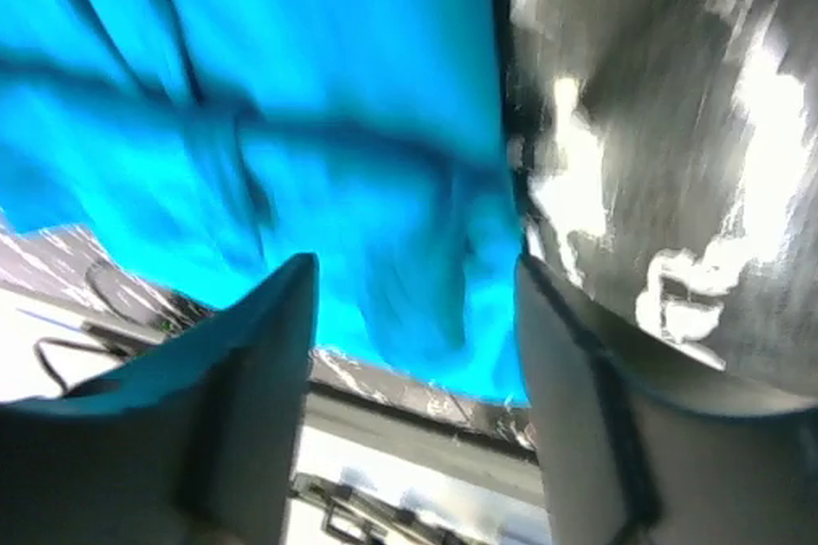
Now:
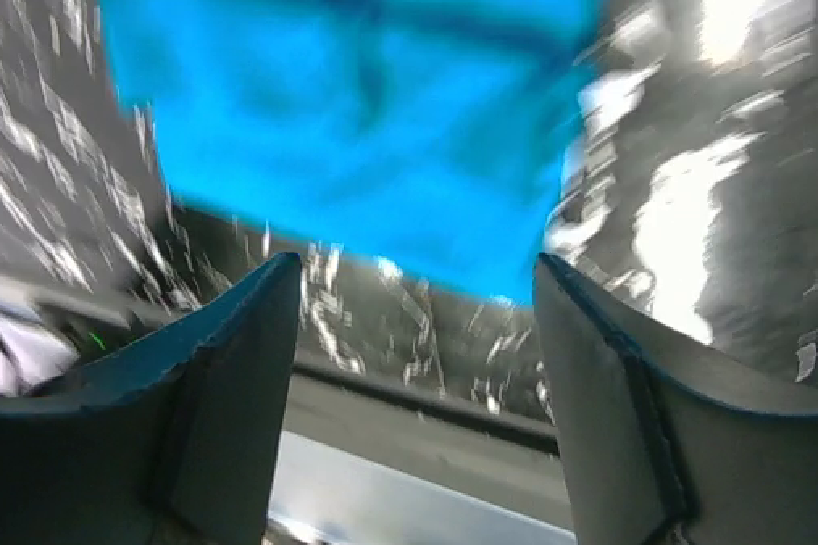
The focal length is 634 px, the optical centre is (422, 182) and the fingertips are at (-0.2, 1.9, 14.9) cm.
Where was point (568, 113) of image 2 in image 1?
[498, 223]
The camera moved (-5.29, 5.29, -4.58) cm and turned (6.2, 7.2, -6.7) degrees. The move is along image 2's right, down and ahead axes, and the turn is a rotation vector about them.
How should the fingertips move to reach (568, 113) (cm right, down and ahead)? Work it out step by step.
Same point in image 1: (498, 223)
Lens distortion: small
Corrected for the turn = (498, 223) rotated by (-6.2, -7.2, 6.7) degrees = (409, 296)
Shift in y = 296 - 113 = 183 px
Pixels from centre = 296 - 182 = 114 px
Depth = (focal length × move down - pixels from centre × move ahead) / shift = (634 × 5.29 - 114 × (-4.58)) / 183 = (3353.86 - (-522.12)) / 183 = 3875.98 / 183 = 21.2 cm
Right of the camera = (x - centre x) × depth / focal length = (568 - 422) × 21.2 / 634 = 4.9 cm
Down from the camera = (y - centre y) × depth / focal length = (113 - 182) × 21.2 / 634 = -2.3 cm
Offset = (right, down, depth) - fingertips = (4.9, -2.3, 21.2) - (-0.2, 1.9, 14.9) = (5.1, -4.2, 6.3) cm
Between the fingers? no
